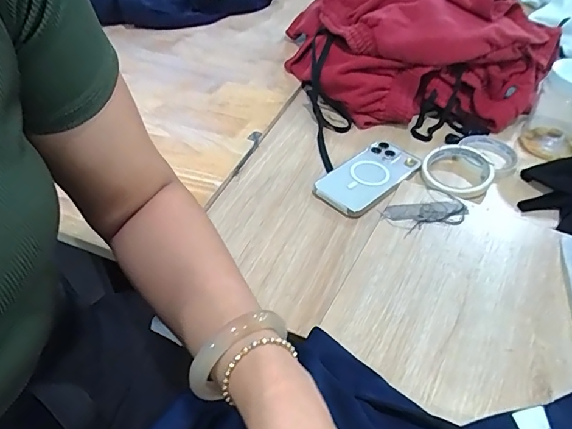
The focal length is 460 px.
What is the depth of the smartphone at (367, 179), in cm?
63.9
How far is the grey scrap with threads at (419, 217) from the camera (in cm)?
53.8
